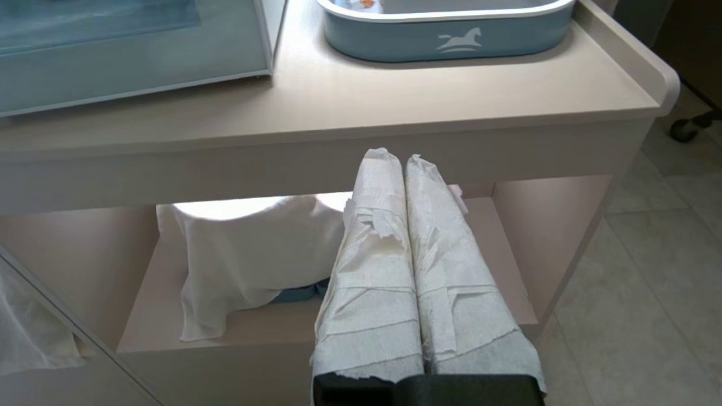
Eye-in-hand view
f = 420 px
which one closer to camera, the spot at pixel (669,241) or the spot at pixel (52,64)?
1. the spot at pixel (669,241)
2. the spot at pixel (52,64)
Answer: 2
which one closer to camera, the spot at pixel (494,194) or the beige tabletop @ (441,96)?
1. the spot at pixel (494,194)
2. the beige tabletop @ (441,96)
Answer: 2
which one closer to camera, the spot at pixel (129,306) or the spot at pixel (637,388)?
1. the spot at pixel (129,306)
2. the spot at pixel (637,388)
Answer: 1
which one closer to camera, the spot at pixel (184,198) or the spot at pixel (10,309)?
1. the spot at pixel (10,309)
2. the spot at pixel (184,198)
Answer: 2
